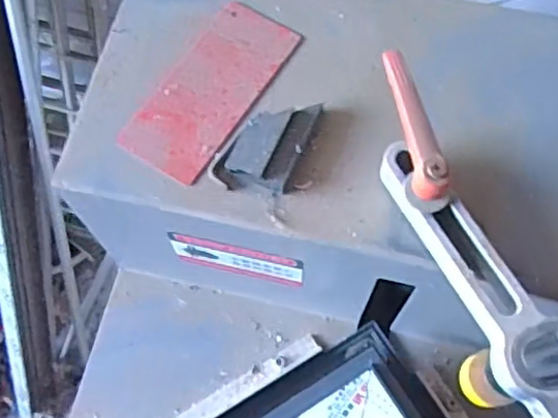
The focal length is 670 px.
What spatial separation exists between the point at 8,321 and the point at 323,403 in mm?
817

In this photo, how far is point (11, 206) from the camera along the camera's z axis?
1.078 metres

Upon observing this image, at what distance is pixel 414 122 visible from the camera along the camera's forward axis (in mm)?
407

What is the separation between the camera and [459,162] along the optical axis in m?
0.458

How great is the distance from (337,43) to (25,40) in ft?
1.793

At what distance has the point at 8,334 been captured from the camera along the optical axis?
3.948 feet

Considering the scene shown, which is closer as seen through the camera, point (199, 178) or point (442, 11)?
point (199, 178)

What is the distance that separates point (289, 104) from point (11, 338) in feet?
3.052

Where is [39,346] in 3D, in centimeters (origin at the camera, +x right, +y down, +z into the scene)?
(-44.4, 25.5, 124.9)

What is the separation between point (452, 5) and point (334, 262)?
0.247m

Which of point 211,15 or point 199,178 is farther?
point 211,15

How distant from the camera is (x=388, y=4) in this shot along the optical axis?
52.5 cm

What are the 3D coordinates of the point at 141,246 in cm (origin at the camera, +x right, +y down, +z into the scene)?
(-12.7, 3.4, 62.1)

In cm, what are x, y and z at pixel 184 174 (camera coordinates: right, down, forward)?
(-6.6, -2.4, 46.8)

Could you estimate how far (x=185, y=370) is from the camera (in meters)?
0.627

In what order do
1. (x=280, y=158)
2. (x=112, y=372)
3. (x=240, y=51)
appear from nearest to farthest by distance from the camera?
(x=280, y=158), (x=240, y=51), (x=112, y=372)

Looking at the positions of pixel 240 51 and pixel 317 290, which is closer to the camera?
pixel 240 51

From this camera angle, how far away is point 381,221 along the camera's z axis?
0.451 metres

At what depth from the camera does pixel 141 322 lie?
63.7cm

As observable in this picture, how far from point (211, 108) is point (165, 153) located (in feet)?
0.153

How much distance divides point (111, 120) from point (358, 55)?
0.187 metres

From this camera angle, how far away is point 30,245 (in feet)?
3.738

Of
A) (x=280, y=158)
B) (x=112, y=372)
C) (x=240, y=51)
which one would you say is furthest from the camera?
(x=112, y=372)
